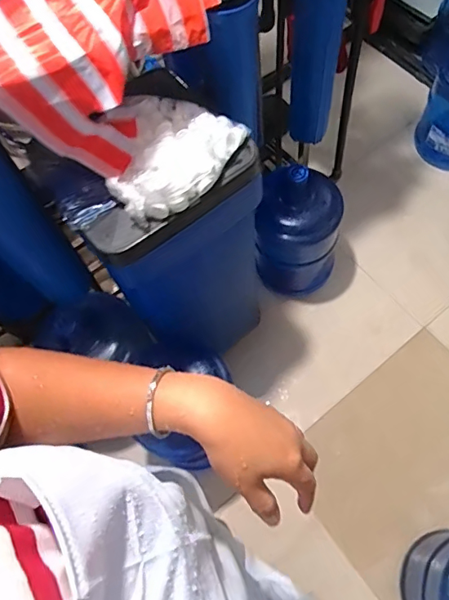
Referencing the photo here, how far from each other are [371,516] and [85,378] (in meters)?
1.311

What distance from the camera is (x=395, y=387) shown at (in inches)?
57.33

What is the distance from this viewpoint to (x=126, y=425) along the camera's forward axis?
402mm

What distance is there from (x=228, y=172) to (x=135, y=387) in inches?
19.07

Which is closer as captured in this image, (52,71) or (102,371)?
(102,371)

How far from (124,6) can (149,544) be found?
61.0cm

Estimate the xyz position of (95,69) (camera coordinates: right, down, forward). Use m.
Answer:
(-0.170, -0.305, 0.607)

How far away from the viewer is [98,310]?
1.286 meters

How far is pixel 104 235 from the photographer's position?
768mm

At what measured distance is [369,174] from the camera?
1.723m

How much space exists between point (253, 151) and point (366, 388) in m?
0.898

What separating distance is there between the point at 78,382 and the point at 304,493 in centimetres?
21.3

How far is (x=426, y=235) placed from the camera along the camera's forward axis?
1.637 meters

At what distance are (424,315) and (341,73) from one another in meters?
0.780

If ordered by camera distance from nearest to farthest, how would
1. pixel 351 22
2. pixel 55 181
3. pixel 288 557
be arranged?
1. pixel 55 181
2. pixel 351 22
3. pixel 288 557

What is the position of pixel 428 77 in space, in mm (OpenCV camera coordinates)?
(876, -956, 1922)

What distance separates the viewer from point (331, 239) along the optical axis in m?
1.273

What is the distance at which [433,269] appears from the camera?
5.166 feet

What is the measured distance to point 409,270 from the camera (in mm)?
1581

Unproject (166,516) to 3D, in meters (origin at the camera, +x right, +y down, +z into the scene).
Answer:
(-0.037, 0.136, 0.323)

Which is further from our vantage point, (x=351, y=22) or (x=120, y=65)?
(x=351, y=22)

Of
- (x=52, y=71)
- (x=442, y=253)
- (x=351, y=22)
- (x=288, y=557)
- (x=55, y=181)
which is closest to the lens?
(x=52, y=71)

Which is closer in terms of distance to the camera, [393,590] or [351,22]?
[351,22]
